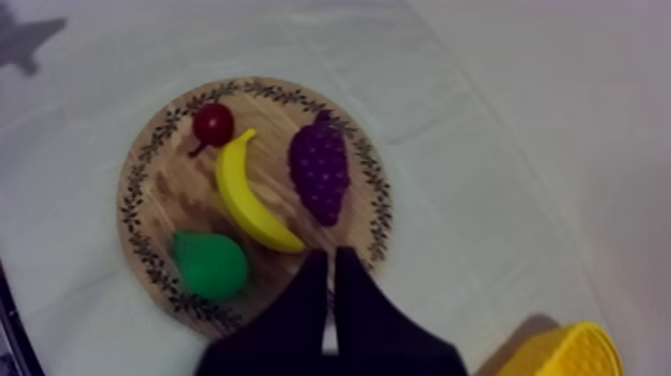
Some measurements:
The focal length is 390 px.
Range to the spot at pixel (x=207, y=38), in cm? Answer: about 45.8 cm
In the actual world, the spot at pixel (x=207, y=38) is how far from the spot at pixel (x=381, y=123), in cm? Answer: about 25.6 cm
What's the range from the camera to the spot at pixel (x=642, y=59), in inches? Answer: about 13.8 in
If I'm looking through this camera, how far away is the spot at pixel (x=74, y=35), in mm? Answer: about 403 mm
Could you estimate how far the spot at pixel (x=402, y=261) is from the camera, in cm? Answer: about 43.8 cm
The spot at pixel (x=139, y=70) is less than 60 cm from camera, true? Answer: yes
